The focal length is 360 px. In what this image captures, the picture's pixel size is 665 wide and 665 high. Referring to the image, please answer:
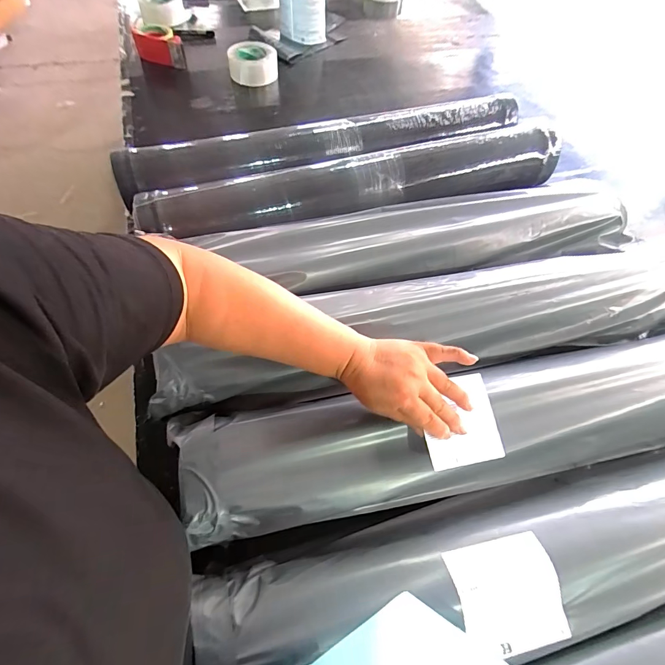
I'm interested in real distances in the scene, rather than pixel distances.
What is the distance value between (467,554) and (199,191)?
0.637 meters

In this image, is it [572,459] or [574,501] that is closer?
[574,501]

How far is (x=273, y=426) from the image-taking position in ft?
1.326

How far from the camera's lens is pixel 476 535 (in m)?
0.365

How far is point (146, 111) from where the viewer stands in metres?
0.938

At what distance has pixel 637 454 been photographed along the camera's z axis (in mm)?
477

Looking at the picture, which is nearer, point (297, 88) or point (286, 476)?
point (286, 476)

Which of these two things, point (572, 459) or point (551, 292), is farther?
point (551, 292)

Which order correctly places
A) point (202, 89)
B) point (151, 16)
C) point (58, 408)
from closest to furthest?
point (58, 408) → point (202, 89) → point (151, 16)

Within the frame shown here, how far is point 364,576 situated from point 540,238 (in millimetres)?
580

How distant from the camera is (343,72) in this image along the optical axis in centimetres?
106.8

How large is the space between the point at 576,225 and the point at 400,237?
0.316 meters

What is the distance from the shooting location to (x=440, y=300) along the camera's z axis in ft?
1.638

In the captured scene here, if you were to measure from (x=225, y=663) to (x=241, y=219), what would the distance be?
587 mm

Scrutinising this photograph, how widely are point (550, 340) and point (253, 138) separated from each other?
606 millimetres

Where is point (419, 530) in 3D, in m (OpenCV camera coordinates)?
(0.096, 0.224, 0.383)

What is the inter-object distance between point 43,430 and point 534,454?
1.568 ft

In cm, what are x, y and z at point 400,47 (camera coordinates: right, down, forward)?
(19.6, -81.9, 112.8)

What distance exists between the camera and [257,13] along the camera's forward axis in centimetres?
123.5

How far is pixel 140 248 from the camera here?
29.2 centimetres

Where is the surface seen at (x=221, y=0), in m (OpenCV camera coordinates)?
(-0.373, -1.092, 1.284)

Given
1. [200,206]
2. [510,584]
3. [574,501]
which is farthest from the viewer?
[200,206]

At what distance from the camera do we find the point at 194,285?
1.089 ft
